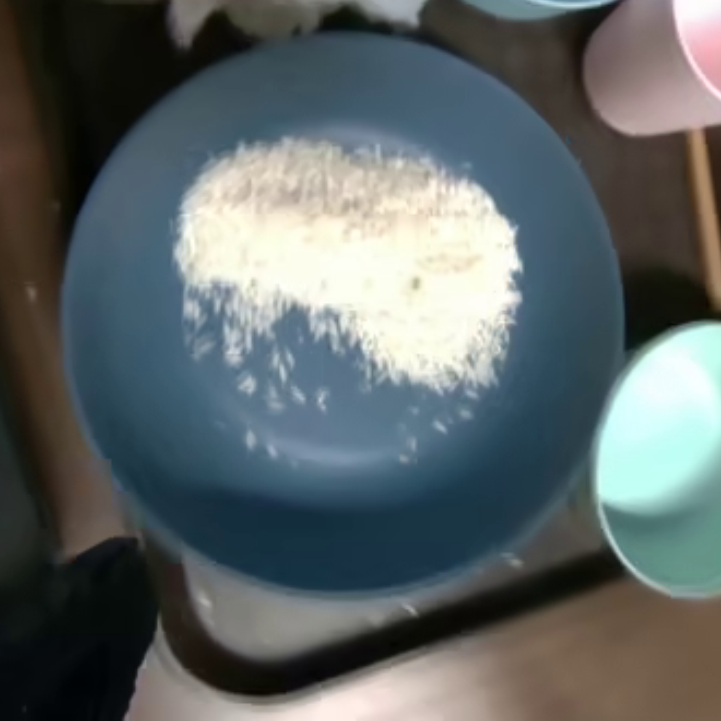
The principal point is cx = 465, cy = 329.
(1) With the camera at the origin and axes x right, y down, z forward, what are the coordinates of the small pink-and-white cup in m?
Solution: [0.104, -0.120, 0.301]
